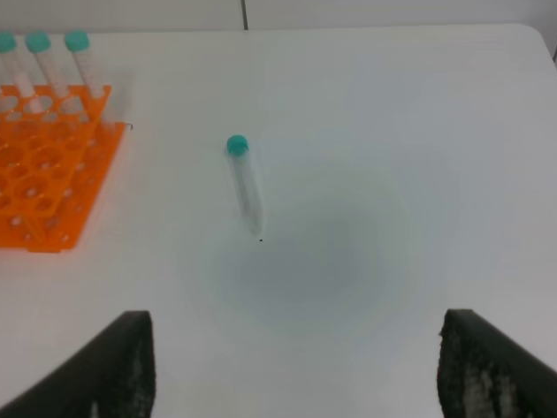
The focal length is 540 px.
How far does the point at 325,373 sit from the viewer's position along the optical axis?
37.9cm

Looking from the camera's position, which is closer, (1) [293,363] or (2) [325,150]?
(1) [293,363]

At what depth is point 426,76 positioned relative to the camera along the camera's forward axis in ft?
2.002

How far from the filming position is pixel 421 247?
0.447 metres

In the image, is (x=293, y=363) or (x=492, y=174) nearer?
(x=293, y=363)

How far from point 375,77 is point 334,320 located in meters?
0.320

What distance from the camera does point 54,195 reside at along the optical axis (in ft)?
1.486

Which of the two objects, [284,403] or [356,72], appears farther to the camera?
[356,72]

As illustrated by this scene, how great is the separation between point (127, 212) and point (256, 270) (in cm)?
14.0

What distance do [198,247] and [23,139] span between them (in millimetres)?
194

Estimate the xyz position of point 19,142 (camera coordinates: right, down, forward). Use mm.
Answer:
(-234, -60, 491)

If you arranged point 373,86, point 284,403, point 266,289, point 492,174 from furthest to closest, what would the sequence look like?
point 373,86 → point 492,174 → point 266,289 → point 284,403

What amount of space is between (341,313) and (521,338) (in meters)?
0.128

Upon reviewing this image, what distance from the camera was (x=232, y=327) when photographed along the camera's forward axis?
1.341ft

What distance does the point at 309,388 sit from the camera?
1.222 feet

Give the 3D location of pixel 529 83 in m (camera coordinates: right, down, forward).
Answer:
(0.272, -0.136, 0.590)

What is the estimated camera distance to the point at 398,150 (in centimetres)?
53.0

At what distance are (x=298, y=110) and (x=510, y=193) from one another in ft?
0.752

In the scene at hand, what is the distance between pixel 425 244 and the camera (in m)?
0.450

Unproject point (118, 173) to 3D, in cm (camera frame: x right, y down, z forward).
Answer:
(-15.7, -3.5, 53.1)

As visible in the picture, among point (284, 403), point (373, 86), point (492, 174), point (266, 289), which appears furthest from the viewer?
point (373, 86)

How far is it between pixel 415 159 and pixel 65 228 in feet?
1.075

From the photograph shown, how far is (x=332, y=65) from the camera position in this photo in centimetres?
63.5
